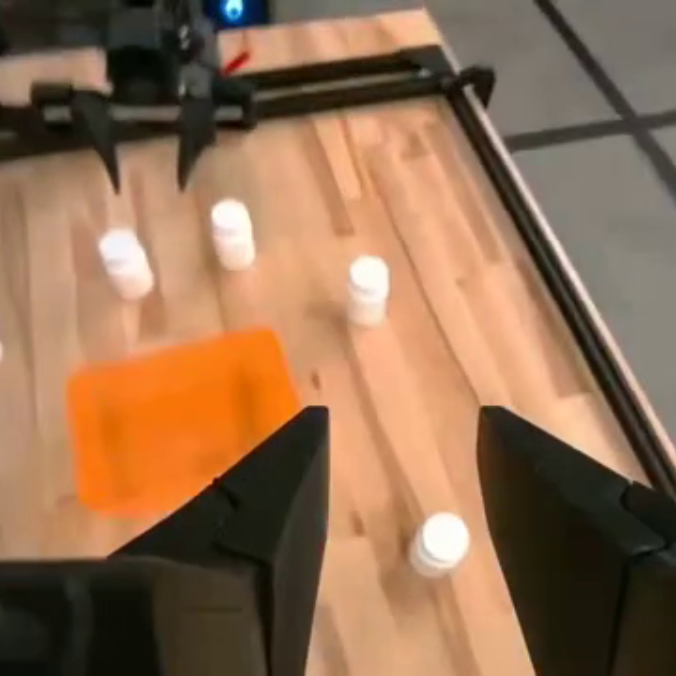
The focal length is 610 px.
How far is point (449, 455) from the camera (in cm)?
57.8
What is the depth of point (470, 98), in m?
0.80
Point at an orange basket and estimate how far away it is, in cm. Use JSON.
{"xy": [177, 410], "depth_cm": 58.1}
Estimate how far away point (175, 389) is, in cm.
58.9
